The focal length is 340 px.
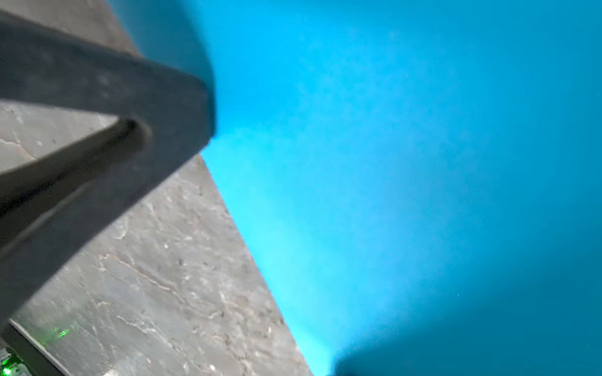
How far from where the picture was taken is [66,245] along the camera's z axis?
67 mm

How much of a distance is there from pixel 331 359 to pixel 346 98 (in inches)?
2.60

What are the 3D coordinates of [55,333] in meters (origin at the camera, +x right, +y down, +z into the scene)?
(-0.160, 0.091, 0.245)

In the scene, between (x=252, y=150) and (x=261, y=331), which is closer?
(x=252, y=150)

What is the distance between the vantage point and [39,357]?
0.941 ft

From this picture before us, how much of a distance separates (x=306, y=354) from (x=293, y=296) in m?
0.019

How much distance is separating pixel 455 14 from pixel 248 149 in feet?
0.165

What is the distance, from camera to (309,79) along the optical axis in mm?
65

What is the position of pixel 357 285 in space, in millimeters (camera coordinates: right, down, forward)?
(13, 21, 77)

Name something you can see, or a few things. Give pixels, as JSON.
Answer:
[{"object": "sheet", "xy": [507, 132]}]

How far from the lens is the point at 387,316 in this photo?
7.4 cm

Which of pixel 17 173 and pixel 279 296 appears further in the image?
pixel 279 296

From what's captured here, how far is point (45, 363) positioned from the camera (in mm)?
283

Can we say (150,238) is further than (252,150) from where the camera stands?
Yes

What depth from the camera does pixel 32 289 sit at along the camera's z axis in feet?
0.211

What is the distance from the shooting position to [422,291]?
0.067 m

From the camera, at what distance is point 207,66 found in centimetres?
7.9

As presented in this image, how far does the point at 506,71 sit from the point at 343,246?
4.5 centimetres
